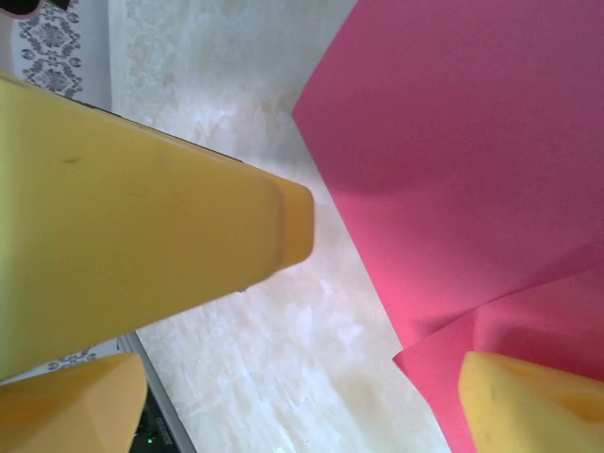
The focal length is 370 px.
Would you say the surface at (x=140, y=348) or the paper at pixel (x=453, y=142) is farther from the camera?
surface at (x=140, y=348)
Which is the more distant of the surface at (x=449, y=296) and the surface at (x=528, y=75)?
surface at (x=449, y=296)
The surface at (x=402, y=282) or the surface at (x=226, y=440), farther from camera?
surface at (x=226, y=440)
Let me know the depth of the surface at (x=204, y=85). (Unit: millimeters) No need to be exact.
244
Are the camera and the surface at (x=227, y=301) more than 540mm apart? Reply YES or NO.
NO
